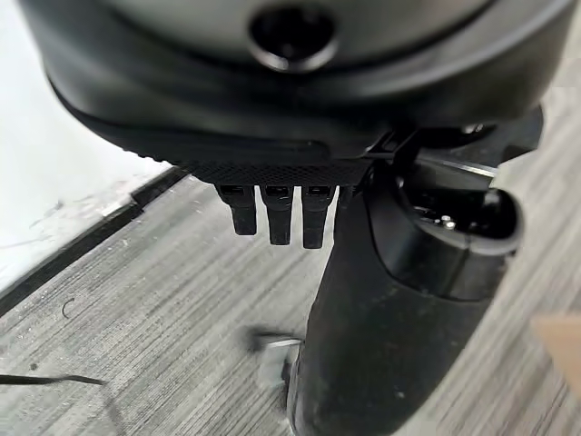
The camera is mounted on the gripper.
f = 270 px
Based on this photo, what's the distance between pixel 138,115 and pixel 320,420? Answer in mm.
I get 101 millimetres.
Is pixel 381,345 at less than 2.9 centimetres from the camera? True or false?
false
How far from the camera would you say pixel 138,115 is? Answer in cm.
It's roughly 5.5 centimetres from the lens.
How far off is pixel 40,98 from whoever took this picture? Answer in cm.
Estimated at 18.9 centimetres.
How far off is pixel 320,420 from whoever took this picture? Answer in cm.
Estimated at 9.1 centimetres.
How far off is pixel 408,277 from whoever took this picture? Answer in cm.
Maybe 5.8 centimetres.
